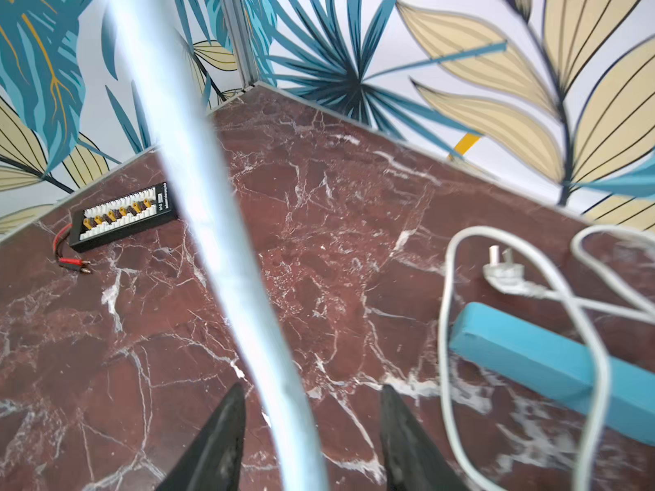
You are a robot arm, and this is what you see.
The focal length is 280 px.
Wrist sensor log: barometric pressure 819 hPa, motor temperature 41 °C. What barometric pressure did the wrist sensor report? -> The barometric pressure was 819 hPa.
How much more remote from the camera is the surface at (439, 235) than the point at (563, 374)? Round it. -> 0.14 meters
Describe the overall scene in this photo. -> A marbled, reddish-brown surface is bordered by panels printed with large leaves. On it are a black board with rows of pale connectors, a cable with a plug, and a long blue block. A blurry pale strip crosses the view in front, and two dark gripper fingers show at the bottom.
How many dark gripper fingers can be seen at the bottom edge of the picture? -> Two gripper fingers are visible.
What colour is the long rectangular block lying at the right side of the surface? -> The block is light blue.
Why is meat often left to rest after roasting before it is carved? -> Resting helps the meat keep more of its juices when it is cut.
